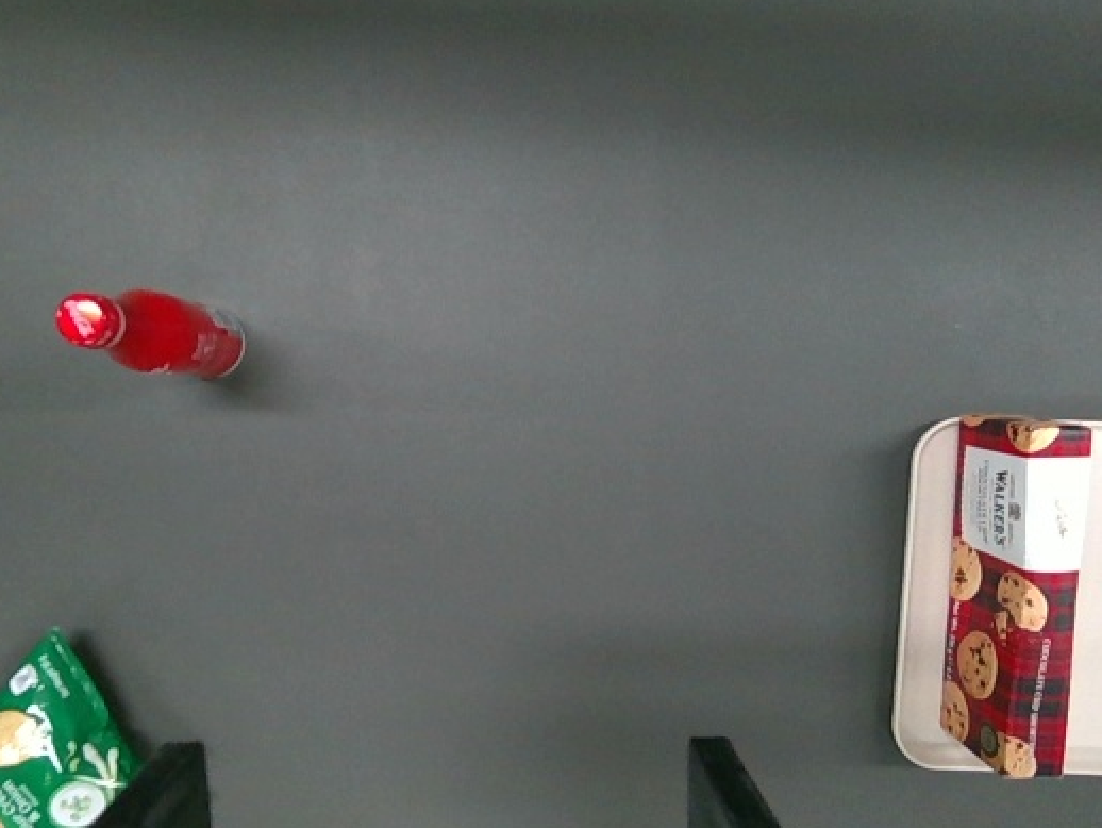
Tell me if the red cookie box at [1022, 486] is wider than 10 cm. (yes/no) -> No.
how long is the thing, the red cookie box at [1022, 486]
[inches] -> 9.2 in.
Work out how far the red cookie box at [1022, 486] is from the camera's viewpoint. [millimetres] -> 531 mm.
